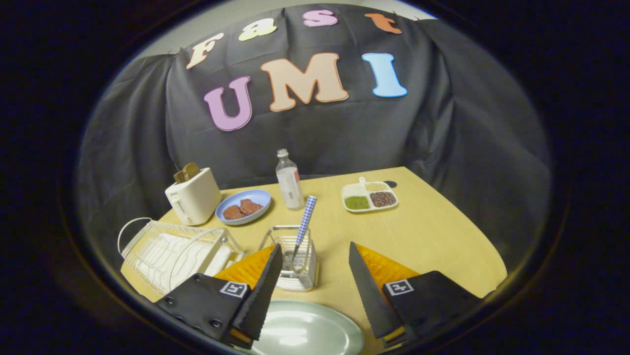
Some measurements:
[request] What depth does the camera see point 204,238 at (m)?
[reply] Roughly 0.366 m from the viewpoint.
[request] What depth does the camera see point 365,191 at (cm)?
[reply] 49.5 cm.
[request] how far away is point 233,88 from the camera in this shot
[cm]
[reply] That's 60.2 cm.
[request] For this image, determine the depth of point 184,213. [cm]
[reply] Around 42.0 cm.
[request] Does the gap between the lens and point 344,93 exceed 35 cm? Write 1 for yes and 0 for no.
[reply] 1
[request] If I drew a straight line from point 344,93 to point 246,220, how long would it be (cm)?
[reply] About 70.8 cm, straight-line.
